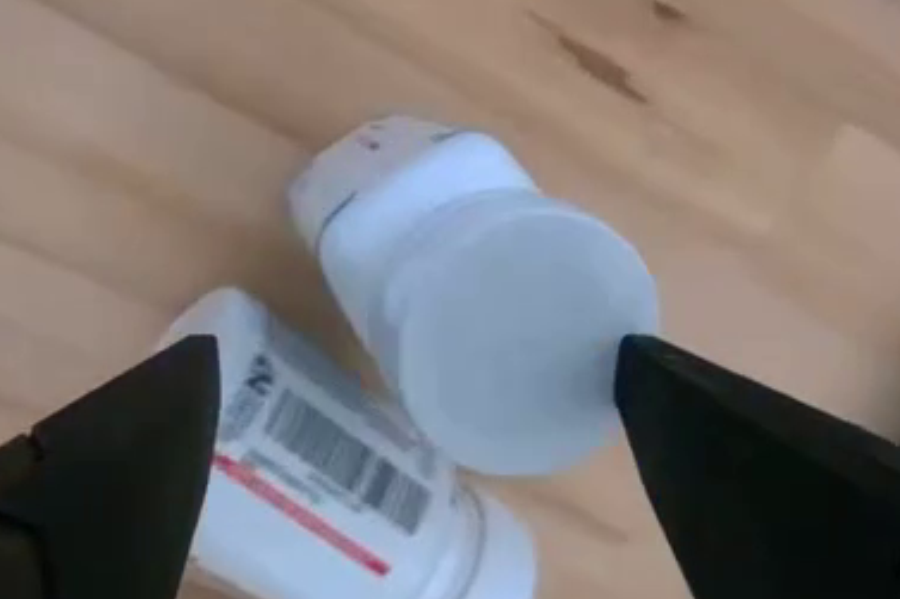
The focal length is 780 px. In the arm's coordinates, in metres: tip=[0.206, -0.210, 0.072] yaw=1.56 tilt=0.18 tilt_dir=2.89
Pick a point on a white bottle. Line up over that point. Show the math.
White bottle: pixel (495, 289)
Going straight down, the gripper lands at: (429, 365)
Offset right in the picture ≈ 0.009 m
Offset up in the picture ≈ 0.011 m
Picture right, in the arm's axes = (cos(yaw), sin(yaw)) = (cos(1.56), sin(1.56)) = (0.011, 1.000)
Picture up, in the arm's axes = (-sin(yaw), cos(yaw)) = (-1.000, 0.011)
Move = offset right * picture right + offset up * picture up = 0.009 * (0.011, 1.000) + 0.011 * (-1.000, 0.011) = (-0.011, 0.009) m
Goal = tip + move = (0.206, -0.210) + (-0.011, 0.009) = (0.195, -0.201) m
Length of the move = sqrt((-0.011)^2 + 0.009^2) = 0.014 m
Lined up before moving (within 0.02 m)? 0.014 < 0.02, so yes
